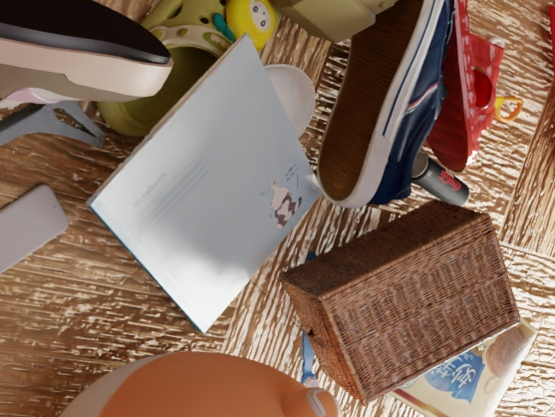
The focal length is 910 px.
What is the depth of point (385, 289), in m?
0.81
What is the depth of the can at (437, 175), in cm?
97.0
